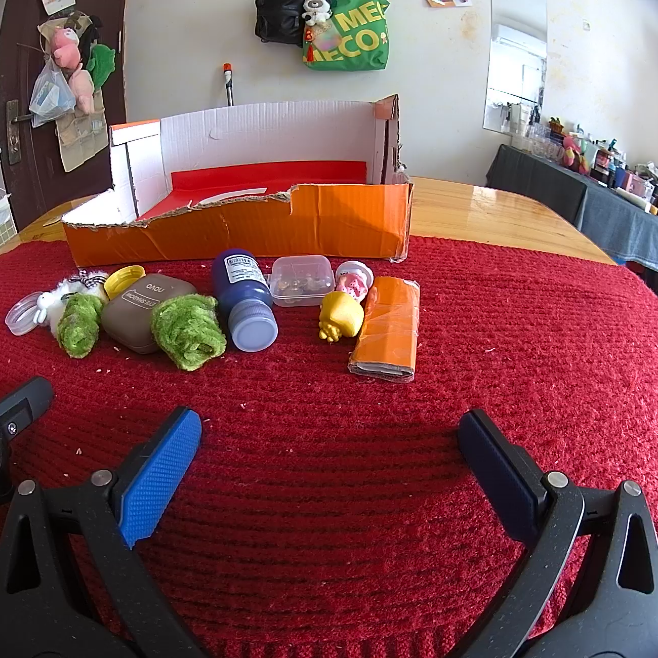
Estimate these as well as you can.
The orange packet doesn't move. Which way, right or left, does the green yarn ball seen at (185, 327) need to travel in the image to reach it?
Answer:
right
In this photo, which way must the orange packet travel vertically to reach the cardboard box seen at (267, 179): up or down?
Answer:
up
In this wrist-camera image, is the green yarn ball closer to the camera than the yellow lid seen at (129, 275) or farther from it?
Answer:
closer
